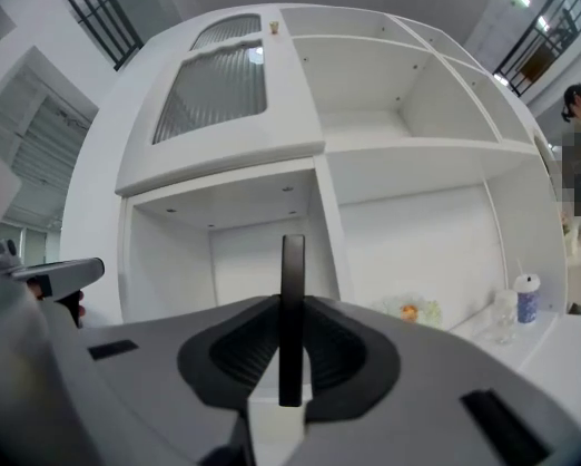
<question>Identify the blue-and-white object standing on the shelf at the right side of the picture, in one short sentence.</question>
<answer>It is a cup with what looks like a straw in it.</answer>
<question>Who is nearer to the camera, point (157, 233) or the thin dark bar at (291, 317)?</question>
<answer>The thin dark bar at (291, 317).</answer>
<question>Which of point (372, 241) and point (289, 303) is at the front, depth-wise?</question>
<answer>Point (289, 303).</answer>
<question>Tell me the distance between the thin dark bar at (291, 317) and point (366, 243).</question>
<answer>34.2 centimetres.</answer>
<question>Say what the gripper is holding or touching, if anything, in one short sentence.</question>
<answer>The gripper doesn't appear to be holding or touching anything.</answer>
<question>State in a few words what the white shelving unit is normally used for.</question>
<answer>Storing and displaying things.</answer>
